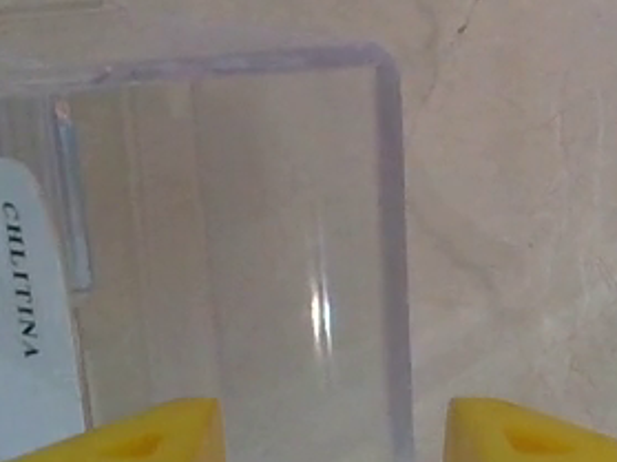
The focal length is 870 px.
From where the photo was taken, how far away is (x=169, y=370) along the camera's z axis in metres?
0.162

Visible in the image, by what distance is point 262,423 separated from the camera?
17.1 centimetres

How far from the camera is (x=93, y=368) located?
0.157m

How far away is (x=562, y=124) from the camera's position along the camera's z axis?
17.0 centimetres

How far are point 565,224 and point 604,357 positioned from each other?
3.3 cm

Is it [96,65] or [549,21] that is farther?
[549,21]

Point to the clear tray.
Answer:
(392, 226)

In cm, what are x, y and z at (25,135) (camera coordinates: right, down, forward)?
(-4.5, -1.5, 13.9)

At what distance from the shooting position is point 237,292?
161 mm

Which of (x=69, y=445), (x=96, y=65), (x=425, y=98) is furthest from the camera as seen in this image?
(x=425, y=98)

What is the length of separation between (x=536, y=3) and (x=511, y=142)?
0.027 m

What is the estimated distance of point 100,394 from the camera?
0.159 metres

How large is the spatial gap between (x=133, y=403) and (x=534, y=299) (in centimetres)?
8.2

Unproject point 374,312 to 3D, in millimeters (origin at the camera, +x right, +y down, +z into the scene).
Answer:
(13, 15, 171)

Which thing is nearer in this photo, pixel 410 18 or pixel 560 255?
pixel 410 18

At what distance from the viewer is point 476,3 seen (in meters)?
0.157

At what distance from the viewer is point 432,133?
0.533ft
